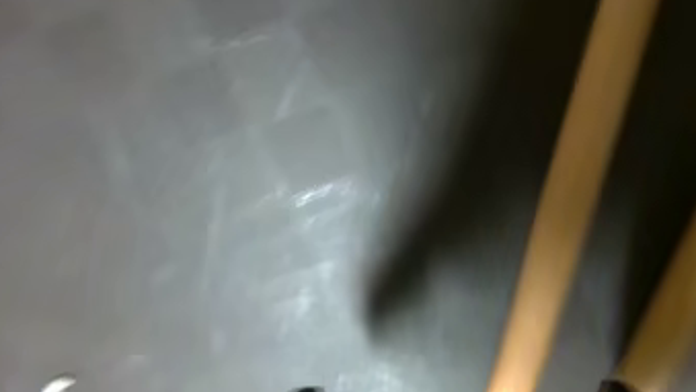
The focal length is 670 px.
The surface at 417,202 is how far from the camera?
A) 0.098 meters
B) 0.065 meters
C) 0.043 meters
A

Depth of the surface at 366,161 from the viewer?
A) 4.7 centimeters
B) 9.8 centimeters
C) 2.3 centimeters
B

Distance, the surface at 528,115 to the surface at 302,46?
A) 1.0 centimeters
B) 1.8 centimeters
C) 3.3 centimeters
C

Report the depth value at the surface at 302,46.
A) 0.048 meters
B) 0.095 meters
B

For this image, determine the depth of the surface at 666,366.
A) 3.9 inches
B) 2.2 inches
A

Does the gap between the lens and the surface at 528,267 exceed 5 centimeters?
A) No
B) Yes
B

